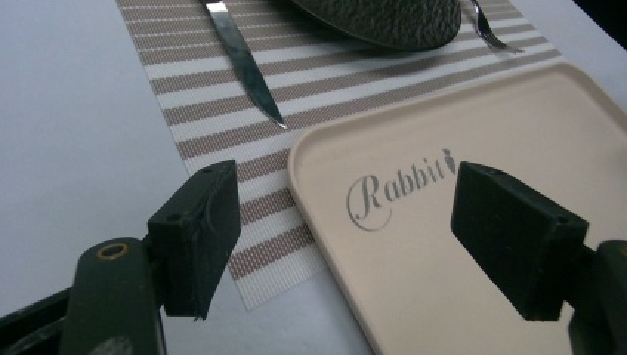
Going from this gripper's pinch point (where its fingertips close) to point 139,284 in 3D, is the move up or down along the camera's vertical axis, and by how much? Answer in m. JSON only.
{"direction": "down", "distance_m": 0.017}

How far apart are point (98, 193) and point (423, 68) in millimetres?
258

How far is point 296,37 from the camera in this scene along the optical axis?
0.805 ft

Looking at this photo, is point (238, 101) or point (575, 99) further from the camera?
point (575, 99)

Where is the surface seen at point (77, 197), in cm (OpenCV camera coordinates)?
(-10.6, 0.9, 14.4)

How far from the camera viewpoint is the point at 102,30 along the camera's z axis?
7.55 inches

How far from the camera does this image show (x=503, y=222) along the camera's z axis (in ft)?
0.27

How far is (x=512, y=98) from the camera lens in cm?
29.7

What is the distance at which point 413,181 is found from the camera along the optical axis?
20.9 centimetres

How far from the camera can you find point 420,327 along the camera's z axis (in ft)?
0.54

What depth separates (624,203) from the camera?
10.85 inches

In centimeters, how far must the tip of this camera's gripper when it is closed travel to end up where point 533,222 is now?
5.7

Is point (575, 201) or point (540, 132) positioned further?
point (540, 132)

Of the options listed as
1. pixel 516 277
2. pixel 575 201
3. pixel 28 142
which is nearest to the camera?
pixel 516 277

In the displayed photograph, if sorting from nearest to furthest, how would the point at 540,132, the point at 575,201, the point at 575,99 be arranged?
the point at 575,201 → the point at 540,132 → the point at 575,99

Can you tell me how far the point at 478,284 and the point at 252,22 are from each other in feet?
0.77

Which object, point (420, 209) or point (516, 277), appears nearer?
point (516, 277)

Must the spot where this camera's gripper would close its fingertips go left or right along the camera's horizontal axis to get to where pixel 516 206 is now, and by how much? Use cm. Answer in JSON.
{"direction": "right", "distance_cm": 3.9}

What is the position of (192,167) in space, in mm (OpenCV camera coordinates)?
(-63, -5, 168)

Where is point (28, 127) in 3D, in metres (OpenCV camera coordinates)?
(-0.135, -0.024, 0.151)

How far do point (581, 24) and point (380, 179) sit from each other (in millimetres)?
474

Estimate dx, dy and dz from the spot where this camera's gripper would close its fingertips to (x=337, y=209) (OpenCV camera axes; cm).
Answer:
(0.4, 1.6, 6.9)

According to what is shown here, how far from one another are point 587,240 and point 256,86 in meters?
0.27

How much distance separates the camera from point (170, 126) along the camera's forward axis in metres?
0.17

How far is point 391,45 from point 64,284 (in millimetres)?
241

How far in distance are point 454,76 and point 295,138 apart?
0.18m

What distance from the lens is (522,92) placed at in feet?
1.01
